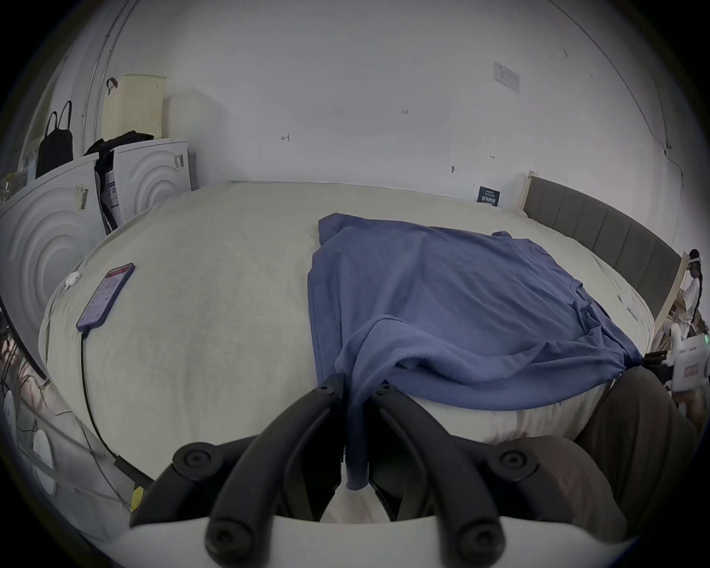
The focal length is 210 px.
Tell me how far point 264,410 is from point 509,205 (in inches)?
67.03

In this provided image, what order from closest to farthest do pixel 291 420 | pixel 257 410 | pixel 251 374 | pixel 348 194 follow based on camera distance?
pixel 291 420 → pixel 257 410 → pixel 251 374 → pixel 348 194

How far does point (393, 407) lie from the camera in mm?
72

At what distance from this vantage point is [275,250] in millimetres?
321

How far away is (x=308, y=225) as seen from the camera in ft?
1.377

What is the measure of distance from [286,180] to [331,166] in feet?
0.902

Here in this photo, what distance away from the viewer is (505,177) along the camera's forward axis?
3.481 feet

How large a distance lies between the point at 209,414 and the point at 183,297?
0.546 feet

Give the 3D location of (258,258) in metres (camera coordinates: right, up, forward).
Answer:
(-0.148, 0.040, 0.297)

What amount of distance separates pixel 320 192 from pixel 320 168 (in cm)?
46.1

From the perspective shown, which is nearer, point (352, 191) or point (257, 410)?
point (257, 410)

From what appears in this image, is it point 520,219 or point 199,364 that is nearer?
point 199,364

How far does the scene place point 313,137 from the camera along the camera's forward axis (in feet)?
3.148

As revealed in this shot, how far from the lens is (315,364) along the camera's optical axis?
16.9cm

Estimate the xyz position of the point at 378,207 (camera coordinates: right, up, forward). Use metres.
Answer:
(0.068, 0.226, 0.584)

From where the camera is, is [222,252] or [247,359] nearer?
[247,359]

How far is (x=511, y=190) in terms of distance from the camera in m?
1.108

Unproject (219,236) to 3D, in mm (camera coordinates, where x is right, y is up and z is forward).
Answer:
(-274, 98, 359)

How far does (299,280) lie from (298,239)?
0.128 m

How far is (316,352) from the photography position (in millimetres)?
178

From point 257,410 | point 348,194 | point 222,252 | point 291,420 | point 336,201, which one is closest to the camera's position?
point 291,420

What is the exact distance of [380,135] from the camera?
96.5 centimetres

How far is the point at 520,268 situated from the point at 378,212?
377 mm
